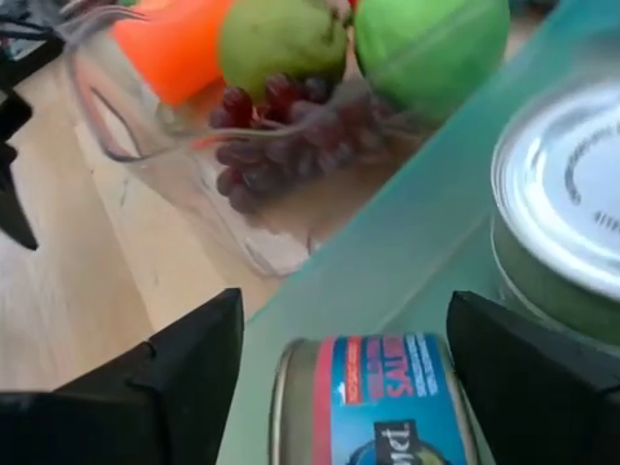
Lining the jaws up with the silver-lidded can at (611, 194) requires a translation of 6.5 centimeters right and 2.9 centimeters up.
